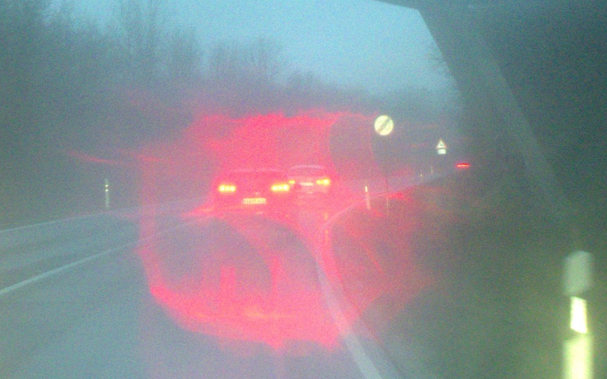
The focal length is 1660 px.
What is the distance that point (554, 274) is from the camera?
899 centimetres

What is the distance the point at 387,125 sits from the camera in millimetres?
47625

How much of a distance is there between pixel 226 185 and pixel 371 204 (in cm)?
1396

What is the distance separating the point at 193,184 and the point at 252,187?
1202 mm

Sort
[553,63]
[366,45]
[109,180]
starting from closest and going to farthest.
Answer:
1. [553,63]
2. [366,45]
3. [109,180]

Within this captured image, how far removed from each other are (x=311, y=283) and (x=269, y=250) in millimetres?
1092

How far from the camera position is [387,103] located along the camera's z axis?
4757 cm

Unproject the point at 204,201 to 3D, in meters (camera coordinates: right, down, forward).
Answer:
(-2.05, 0.24, 34.22)

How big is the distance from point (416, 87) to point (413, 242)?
439cm

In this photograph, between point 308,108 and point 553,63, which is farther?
point 308,108

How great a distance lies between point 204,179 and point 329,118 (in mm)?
13953

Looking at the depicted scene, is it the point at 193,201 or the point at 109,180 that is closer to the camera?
the point at 193,201

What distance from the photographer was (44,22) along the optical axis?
2982 inches

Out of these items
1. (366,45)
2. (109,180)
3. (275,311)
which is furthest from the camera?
(109,180)

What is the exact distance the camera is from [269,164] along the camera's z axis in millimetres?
33947

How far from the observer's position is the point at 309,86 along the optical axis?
47620 millimetres

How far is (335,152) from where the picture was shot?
4772 cm

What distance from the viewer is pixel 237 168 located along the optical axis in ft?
112

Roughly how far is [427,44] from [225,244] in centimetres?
1526

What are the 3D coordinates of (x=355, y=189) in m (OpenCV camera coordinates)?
(1.49, 0.00, 47.71)

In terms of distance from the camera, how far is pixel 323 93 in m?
47.5

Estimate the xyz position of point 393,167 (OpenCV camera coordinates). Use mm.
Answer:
(2571, -623, 47599)
